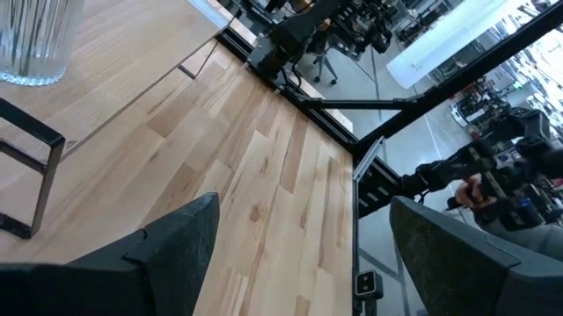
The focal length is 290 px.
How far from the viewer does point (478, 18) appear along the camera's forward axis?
3.773 metres

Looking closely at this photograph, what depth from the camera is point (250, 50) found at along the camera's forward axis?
2.552 feet

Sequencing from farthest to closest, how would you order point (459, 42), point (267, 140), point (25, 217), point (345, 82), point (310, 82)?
point (459, 42), point (345, 82), point (310, 82), point (267, 140), point (25, 217)

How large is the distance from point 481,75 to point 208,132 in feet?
2.083

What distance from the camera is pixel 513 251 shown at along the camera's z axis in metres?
0.065

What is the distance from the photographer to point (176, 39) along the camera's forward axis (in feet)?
1.256

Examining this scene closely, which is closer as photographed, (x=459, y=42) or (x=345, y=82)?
(x=345, y=82)

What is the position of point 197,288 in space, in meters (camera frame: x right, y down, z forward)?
(-0.026, 0.039, 0.086)

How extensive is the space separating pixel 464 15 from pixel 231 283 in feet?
15.706

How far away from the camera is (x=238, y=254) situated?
0.451 m

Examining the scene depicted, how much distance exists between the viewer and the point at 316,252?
564 mm

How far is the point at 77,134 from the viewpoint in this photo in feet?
0.767

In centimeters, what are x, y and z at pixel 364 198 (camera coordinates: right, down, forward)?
(27.7, 13.1, 96.9)

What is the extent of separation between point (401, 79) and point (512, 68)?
164.9 centimetres

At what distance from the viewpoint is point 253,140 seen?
24.36 inches

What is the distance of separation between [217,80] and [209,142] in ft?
0.615

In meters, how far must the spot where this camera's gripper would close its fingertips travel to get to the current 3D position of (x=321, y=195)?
0.576

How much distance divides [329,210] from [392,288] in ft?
5.444

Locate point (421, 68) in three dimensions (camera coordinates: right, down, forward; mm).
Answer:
(2125, -1404, 4339)

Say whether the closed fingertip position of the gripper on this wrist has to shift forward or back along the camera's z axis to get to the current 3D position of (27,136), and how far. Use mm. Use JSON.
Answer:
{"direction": "forward", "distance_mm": 100}

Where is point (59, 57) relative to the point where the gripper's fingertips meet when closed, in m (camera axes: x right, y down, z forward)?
(-0.190, -0.102, 0.117)

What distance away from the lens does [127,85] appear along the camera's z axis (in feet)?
0.957

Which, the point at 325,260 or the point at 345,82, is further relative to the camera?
the point at 345,82

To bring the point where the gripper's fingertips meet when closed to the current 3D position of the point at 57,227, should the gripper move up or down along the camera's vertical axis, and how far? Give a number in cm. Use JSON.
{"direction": "down", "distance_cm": 5.7}

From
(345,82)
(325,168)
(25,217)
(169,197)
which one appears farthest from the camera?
(345,82)

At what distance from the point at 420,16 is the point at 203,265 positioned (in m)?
5.309

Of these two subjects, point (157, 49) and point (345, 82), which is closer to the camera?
point (157, 49)
